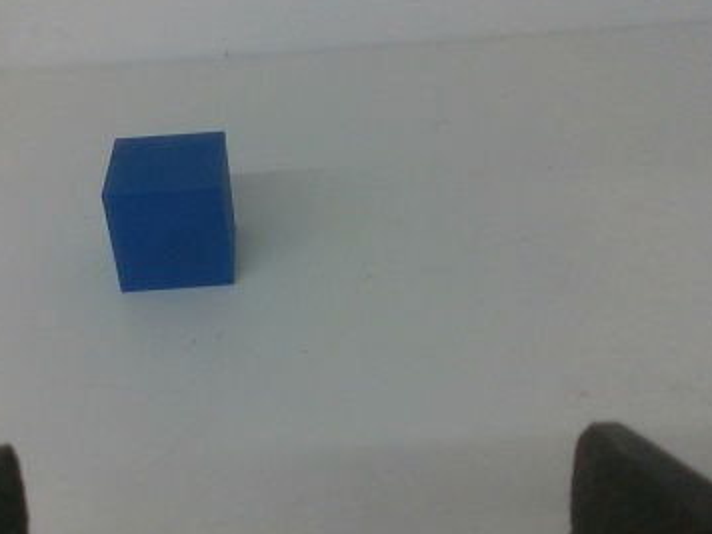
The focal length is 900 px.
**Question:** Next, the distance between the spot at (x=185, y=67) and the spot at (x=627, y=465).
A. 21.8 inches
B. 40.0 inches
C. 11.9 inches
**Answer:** A.

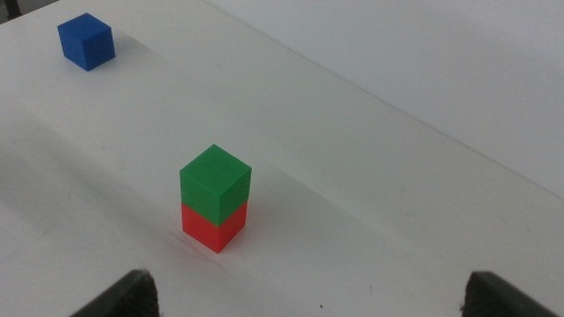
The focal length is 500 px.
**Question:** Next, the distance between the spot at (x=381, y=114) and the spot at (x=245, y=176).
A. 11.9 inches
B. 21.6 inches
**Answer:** A.

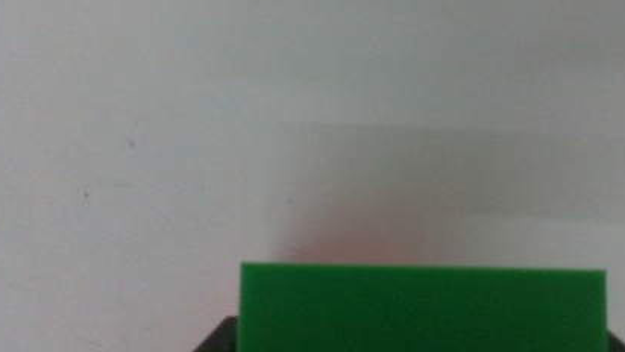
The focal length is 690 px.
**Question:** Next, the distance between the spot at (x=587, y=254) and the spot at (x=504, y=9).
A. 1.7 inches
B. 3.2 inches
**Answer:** B.

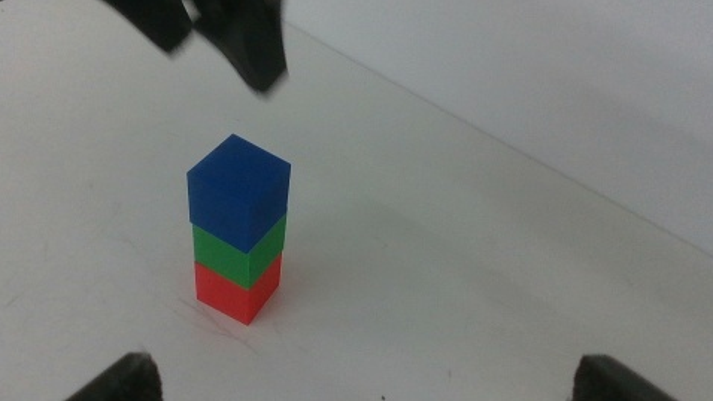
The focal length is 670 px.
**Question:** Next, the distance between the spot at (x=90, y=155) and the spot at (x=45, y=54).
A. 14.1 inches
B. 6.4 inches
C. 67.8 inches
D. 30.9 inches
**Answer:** B.

